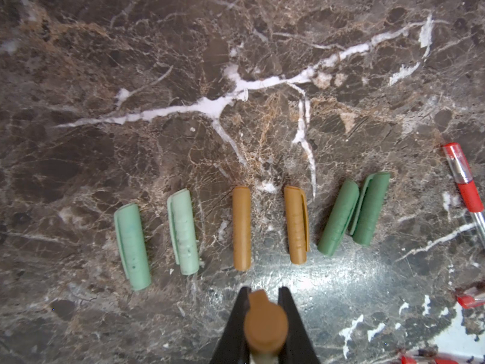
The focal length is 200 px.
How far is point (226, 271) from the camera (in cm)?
16.4
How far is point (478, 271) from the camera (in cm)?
20.0
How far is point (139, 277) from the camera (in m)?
0.143
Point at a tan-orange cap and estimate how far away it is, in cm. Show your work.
Position in the image: (264, 324)
Opposite edges: (243, 322), (288, 323)
Size in pixels = sqrt((288 - 243)^2 + (323 - 322)^2) = 45 px
Real size: about 1.3 cm
Distance from the camera = focal length * real size / size in pixels = 200 * 1.3 / 45 = 5.8 cm
